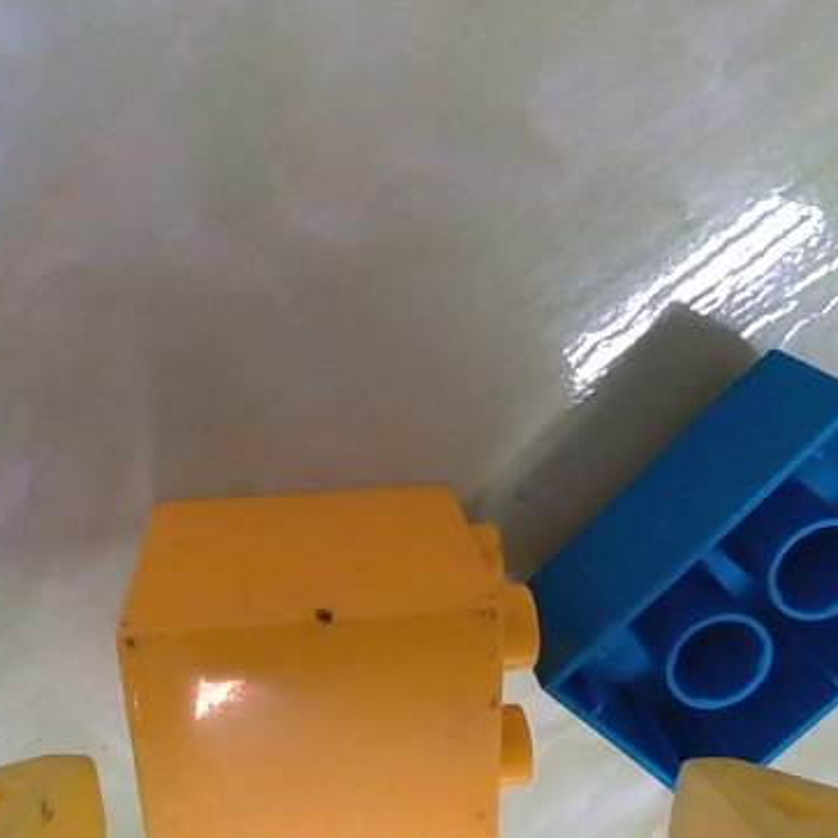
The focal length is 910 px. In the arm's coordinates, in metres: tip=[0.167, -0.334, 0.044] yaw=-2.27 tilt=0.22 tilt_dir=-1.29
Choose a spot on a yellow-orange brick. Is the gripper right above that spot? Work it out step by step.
Yellow-orange brick: pixel (315, 681)
Spot straight below the gripper: (385, 742)
Offset right in the picture ≈ -0.008 m
Offset up in the picture ≈ 0.008 m
Picture right, in the arm's axes = (cos(yaw), sin(yaw)) = (cos(-2.27), sin(-2.27)) = (-0.644, -0.765)
Picture up, in the arm's axes = (-sin(yaw), cos(yaw)) = (0.765, -0.644)
Move = offset right × picture right + offset up × picture up = -0.008 × (-0.644, -0.765) + 0.008 × (0.765, -0.644) = (0.011, 0.001) m
New position = tip + move = (0.167, -0.334) + (0.011, 0.001) = (0.178, -0.333) m
Length of the move = √(0.011² + 0.001²) = 0.011 m
Lined up (within 0.02 m)? 0.011 < 0.02, so yes
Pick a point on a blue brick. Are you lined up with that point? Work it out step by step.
Blue brick: pixel (767, 577)
Spot straight below the gripper: (385, 742)
Offset right in the picture ≈ 0.044 m
Offset up in the picture ≈ 0.012 m
Picture right, in the arm's axes = (cos(yaw), sin(yaw)) = (cos(-2.27), sin(-2.27)) = (-0.644, -0.765)
Picture up, in the arm's axes = (-sin(yaw), cos(yaw)) = (0.765, -0.644)
Move = offset right × picture right + offset up × picture up = 0.044 × (-0.644, -0.765) + 0.012 × (0.765, -0.644) = (-0.019, -0.041) m
New position = tip + move = (0.167, -0.334) + (-0.019, -0.041) = (0.148, -0.375) m
Length of the move = √((-0.019)² + (-0.041)²) = 0.045 m
Lined up (within 0.02 m)? 0.045 ≥ 0.02, so no
